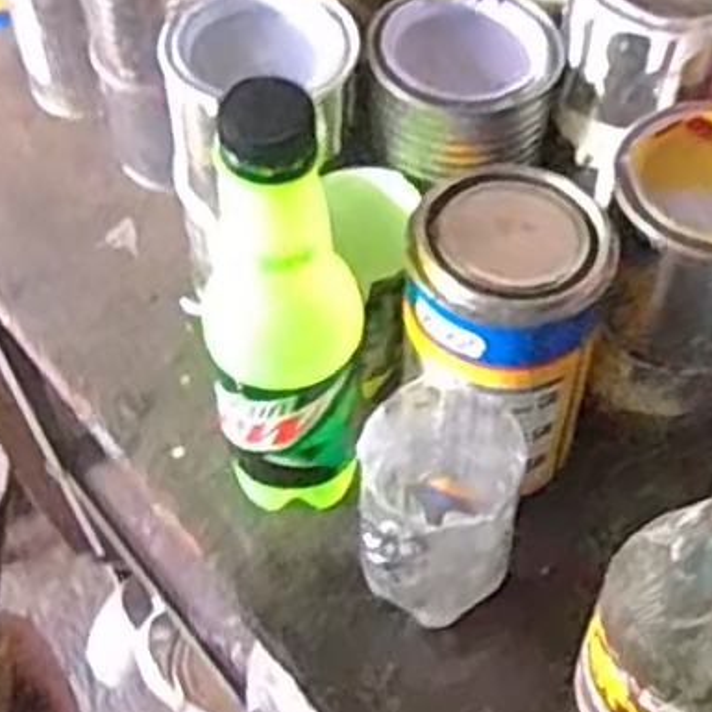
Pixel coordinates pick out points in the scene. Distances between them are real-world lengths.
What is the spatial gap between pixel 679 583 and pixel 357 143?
0.236 meters

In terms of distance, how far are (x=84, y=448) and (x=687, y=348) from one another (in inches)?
33.06

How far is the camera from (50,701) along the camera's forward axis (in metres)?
0.424

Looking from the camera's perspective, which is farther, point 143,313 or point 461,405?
point 143,313

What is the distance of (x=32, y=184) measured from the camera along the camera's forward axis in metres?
0.625

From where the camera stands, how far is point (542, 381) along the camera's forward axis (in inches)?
17.52

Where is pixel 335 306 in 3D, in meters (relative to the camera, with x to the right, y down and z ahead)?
(-0.007, -0.017, 0.438)

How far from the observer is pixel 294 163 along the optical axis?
37.2cm

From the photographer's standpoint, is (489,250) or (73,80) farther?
(73,80)

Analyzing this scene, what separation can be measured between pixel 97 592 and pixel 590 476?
110.0 centimetres

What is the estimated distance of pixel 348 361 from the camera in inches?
17.67

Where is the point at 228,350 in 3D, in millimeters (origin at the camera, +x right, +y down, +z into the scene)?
(-45, -2, 445)

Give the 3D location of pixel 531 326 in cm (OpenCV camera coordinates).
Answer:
(5.9, -1.0, 41.9)

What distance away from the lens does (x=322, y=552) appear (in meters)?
0.504

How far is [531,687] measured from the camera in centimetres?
47.1

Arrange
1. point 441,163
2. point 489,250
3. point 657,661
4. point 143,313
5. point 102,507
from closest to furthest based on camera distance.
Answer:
1. point 657,661
2. point 489,250
3. point 441,163
4. point 143,313
5. point 102,507

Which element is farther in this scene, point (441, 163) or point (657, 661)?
point (441, 163)

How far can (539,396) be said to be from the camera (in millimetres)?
451

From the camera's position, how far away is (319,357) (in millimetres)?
447

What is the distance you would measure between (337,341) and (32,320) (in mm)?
198

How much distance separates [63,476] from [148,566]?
0.132 metres

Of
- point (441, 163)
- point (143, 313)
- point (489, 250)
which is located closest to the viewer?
point (489, 250)

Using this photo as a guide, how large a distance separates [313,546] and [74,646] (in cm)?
108.3
